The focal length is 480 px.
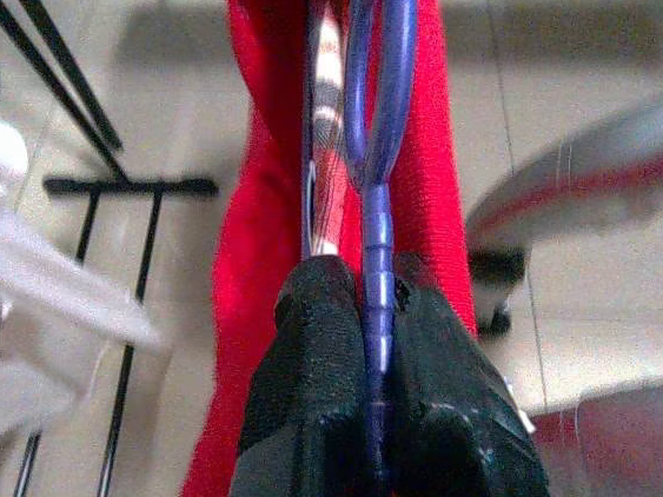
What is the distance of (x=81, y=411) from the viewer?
83.2 cm

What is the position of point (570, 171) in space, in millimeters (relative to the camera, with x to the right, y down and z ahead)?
(221, -71, 443)

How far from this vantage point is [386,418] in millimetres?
66

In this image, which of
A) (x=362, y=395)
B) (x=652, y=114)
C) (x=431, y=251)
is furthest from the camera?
(x=652, y=114)

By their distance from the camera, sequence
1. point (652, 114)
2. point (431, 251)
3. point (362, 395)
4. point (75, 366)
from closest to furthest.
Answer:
point (362, 395) < point (431, 251) < point (652, 114) < point (75, 366)

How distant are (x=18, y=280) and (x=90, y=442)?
0.43 meters

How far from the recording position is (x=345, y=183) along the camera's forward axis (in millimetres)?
118

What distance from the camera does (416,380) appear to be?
0.06 m

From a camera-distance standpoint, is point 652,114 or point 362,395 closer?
point 362,395

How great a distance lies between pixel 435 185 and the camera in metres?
0.11

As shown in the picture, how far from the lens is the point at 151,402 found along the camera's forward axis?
0.83 m

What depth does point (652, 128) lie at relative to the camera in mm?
390

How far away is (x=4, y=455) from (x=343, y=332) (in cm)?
99.2

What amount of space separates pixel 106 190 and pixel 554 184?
0.87 metres

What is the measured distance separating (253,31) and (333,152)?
0.09 metres

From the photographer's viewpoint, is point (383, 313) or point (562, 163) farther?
point (562, 163)

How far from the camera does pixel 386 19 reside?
68 mm

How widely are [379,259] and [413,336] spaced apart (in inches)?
0.54

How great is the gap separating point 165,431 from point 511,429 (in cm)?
87.0

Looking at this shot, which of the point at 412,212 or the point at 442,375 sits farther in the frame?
the point at 412,212

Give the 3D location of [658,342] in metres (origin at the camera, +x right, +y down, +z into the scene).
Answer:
(0.599, 0.171, 0.880)

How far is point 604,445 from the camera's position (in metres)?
0.35

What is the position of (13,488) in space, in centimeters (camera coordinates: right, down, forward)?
(-53.5, 40.3, 78.2)
